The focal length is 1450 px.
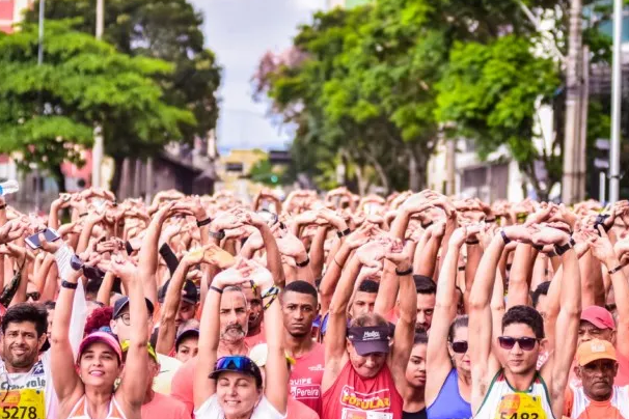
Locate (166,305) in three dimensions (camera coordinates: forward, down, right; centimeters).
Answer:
(885, 58, -90)

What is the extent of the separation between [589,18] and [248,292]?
25.1 meters

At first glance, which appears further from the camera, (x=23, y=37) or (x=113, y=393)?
(x=23, y=37)

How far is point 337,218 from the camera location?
975 cm

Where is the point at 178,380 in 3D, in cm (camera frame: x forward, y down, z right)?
(800, 94, -75)

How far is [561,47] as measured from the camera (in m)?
31.0

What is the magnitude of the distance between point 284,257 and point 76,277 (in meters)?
2.59

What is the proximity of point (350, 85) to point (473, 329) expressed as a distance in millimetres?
37678

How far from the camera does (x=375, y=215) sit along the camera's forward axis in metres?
11.7

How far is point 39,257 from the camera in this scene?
405 inches

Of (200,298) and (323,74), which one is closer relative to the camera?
(200,298)

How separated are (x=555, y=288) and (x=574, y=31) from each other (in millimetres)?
15021

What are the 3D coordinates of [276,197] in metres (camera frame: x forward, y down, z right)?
(15.29, -0.13, -0.40)

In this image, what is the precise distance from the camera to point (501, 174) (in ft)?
183

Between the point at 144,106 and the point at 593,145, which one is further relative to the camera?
the point at 144,106

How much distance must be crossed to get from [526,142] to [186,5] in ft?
124

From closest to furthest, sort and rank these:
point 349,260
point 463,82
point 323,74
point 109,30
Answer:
point 349,260
point 463,82
point 323,74
point 109,30

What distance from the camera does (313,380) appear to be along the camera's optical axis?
8315 millimetres

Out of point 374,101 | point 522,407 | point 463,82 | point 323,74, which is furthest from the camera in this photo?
point 323,74

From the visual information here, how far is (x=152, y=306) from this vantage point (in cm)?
874

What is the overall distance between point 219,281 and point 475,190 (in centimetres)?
5360

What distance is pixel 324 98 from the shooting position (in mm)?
49277

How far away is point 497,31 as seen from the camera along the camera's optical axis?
35002 millimetres
